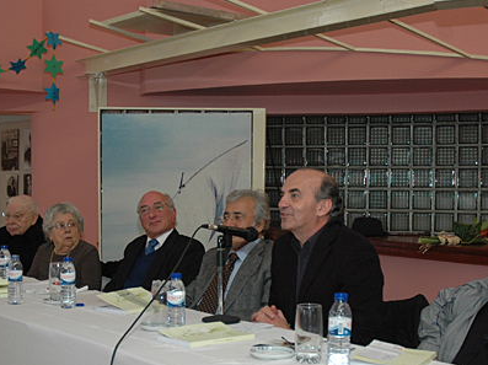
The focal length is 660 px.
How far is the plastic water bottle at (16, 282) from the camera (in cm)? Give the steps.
Edges: (15, 254), (14, 304)
Physical span ≈ 21.7 cm
Apparent span = √((15 - 14)² + (304 - 254)²) = 50 px
Depth = focal length × physical span / apparent span = 660 × 21.7 / 50 = 286.4 cm
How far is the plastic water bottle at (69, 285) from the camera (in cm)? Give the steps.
Edges: (68, 256), (68, 308)
Physical span ≈ 21.4 cm
Apparent span = 308 - 256 = 52 px
Depth = focal length × physical span / apparent span = 660 × 21.4 / 52 = 271.6 cm
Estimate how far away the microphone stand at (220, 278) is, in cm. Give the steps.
Edges: (226, 230), (226, 323)
Physical span ≈ 34.7 cm
Apparent span = 323 - 230 = 93 px
Depth = focal length × physical span / apparent span = 660 × 34.7 / 93 = 246.3 cm
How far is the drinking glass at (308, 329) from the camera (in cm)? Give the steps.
Edges: (308, 303), (308, 363)
Physical span ≈ 16.7 cm
Apparent span = 363 - 303 = 60 px
Depth = focal length × physical span / apparent span = 660 × 16.7 / 60 = 183.7 cm
